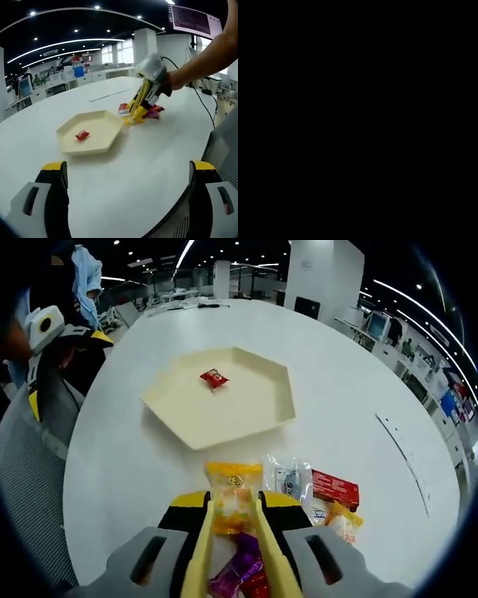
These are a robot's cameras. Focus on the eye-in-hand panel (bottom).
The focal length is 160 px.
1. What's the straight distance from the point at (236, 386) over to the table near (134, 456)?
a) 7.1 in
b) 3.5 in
a) 7.1 in
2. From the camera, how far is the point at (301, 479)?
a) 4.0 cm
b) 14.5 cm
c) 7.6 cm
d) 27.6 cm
b) 14.5 cm
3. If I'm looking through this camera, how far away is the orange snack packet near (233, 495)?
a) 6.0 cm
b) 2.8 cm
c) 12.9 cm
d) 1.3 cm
c) 12.9 cm
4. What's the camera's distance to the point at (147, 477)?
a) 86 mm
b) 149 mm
b) 149 mm
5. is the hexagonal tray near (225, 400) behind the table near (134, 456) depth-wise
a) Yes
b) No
a) Yes
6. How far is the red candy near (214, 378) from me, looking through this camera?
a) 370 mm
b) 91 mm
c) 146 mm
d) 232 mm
d) 232 mm
